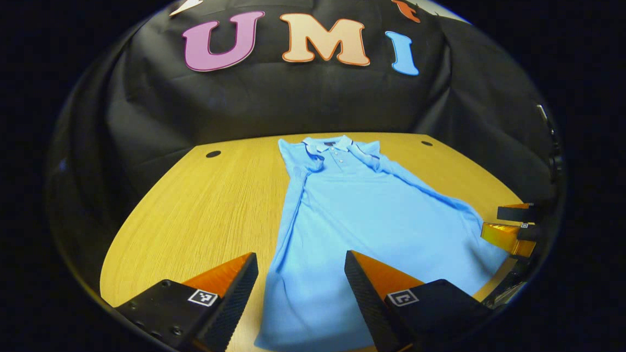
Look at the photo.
(1) depth check: point (309, 96) vs point (176, 275), which is farther
Solution: Point (309, 96).
(2) Which is farther away in this picture, point (382, 123) or point (325, 79)?
Solution: Point (382, 123).
(3) From the camera, how far is point (413, 258)?
Solution: 18.9 centimetres.
(4) Give the depth of point (285, 89) relative to the camera.
Solution: 53.8 centimetres.
(5) Please report the distance between the lens and point (421, 173).
Solution: 39.8 centimetres.
(6) Can you measure point (413, 258) to point (309, 96)?
Solution: 61.3 centimetres.
